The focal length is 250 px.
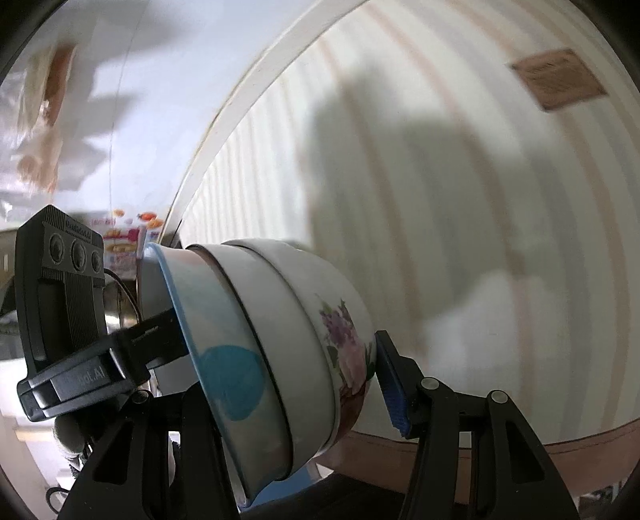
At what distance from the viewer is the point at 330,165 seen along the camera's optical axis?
0.23 meters

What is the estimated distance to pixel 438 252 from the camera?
0.521ft

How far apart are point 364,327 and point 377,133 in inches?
6.58

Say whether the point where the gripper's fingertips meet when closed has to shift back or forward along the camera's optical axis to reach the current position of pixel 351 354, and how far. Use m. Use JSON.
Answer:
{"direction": "back", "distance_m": 0.044}

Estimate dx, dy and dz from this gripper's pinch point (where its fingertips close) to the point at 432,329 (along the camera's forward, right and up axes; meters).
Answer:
(0.034, 0.082, -0.005)

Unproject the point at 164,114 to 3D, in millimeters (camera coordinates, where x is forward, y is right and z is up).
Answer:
(289, -257, 263)

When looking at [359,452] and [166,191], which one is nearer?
[359,452]

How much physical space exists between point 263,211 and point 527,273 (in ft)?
0.98

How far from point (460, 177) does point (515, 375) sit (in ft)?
0.46

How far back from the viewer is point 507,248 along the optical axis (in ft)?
0.40

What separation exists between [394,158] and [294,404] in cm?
18.3

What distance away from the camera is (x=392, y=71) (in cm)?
16.1

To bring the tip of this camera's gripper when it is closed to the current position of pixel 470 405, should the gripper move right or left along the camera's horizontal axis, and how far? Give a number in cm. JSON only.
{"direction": "right", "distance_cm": 5.3}

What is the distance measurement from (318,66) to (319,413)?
33.3 centimetres

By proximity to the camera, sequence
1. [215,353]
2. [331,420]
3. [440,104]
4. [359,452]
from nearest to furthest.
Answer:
[215,353] < [331,420] < [440,104] < [359,452]

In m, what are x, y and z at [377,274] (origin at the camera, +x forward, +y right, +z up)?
(0.197, 0.048, -0.001)

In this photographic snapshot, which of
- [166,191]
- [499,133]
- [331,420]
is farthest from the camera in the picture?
[166,191]

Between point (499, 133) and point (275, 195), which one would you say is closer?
point (499, 133)

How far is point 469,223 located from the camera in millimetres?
140

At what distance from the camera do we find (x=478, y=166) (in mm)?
129

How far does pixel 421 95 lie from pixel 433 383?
0.20 m

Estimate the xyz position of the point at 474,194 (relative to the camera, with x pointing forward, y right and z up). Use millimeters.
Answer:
(135, 103, 52)

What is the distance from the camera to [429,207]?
16.1 cm

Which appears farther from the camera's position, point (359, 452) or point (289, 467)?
point (359, 452)

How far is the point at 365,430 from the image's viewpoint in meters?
0.21

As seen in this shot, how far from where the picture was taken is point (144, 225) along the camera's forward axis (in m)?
0.66

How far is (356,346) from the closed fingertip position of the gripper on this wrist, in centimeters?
4.3
